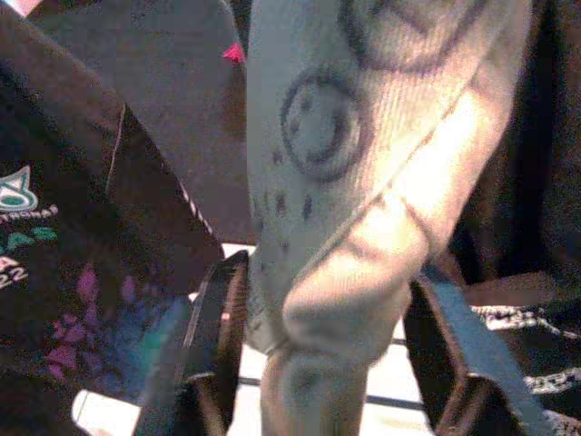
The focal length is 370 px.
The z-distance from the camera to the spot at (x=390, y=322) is 7.0 centimetres.
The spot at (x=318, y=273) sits 6.6 centimetres from the camera.
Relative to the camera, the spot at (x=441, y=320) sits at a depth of 7.4 centimetres.
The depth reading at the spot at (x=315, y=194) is 6.7 centimetres.
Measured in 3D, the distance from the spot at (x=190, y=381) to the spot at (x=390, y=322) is 3.8 centimetres.
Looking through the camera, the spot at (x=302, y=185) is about 6.9 centimetres away.
